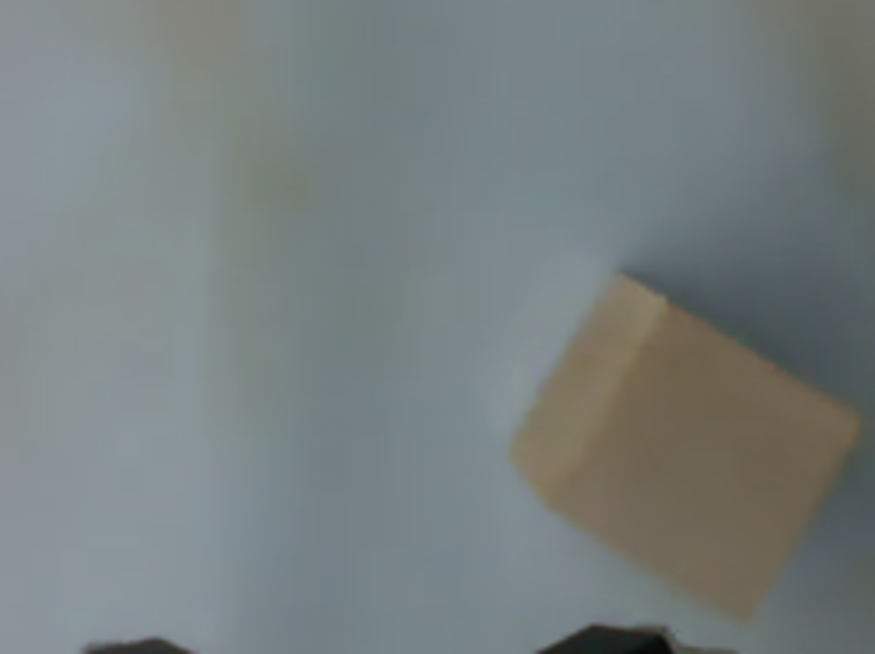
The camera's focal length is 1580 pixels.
Do you know how wide the block is in centimeters? Leave out the unit.
Answer:
7.6
